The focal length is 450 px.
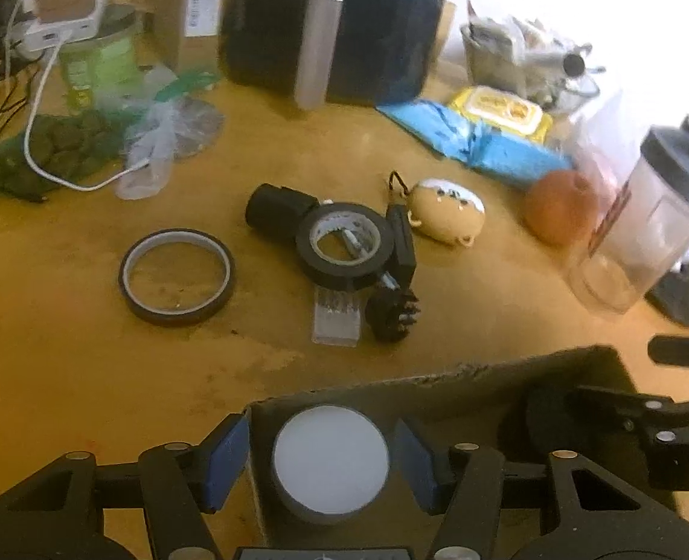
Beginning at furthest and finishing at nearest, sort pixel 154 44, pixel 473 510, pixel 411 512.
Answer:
1. pixel 154 44
2. pixel 411 512
3. pixel 473 510

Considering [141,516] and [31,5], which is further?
[31,5]

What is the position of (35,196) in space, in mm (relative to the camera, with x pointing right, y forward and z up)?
(-284, 341, 86)

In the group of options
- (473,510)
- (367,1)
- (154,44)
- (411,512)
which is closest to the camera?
(473,510)

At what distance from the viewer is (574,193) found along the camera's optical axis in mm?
385

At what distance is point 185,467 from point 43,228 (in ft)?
1.109

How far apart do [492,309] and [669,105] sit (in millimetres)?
600

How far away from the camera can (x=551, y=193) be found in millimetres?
396

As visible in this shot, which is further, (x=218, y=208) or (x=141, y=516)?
(x=218, y=208)

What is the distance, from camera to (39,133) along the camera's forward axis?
13.19 inches

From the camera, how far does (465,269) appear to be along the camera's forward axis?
1.240ft

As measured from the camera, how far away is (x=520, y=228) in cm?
43.2

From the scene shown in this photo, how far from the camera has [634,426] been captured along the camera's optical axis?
0.140 meters

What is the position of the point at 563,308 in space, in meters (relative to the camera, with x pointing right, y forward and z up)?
(0.199, 0.372, -0.022)

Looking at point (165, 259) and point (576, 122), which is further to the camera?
point (576, 122)

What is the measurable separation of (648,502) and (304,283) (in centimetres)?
28.9

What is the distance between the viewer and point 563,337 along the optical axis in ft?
1.148

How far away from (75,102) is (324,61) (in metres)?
0.293

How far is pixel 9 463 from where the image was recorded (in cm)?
20.5

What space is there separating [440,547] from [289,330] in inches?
9.93

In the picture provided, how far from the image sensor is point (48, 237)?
1.056ft

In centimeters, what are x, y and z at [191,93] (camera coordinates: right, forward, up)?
(-18.3, 49.4, 23.1)

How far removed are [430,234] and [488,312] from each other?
8.2 centimetres
